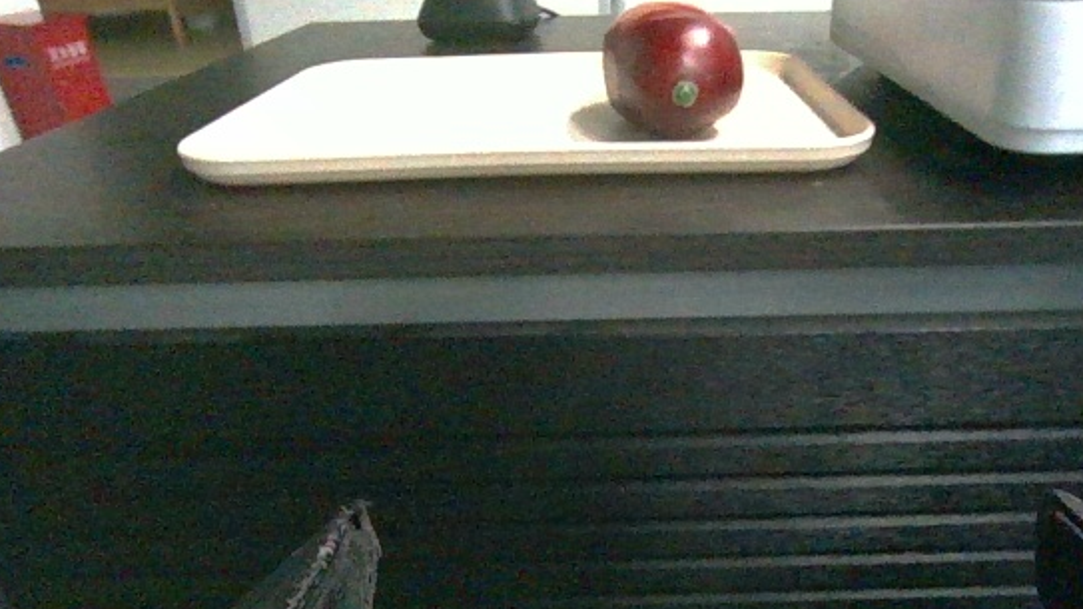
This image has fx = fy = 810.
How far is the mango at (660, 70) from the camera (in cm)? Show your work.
Physical size ~ 6.3 cm
Edges: (605, 70), (742, 70)
Size in pixels = 742 - 605 = 137 px
Distance from the camera = focal length * physical size / size in pixels = 810 * 6.3 / 137 = 37.2 cm
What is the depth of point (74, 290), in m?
0.301
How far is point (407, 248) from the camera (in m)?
0.288
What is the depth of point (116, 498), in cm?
33.7
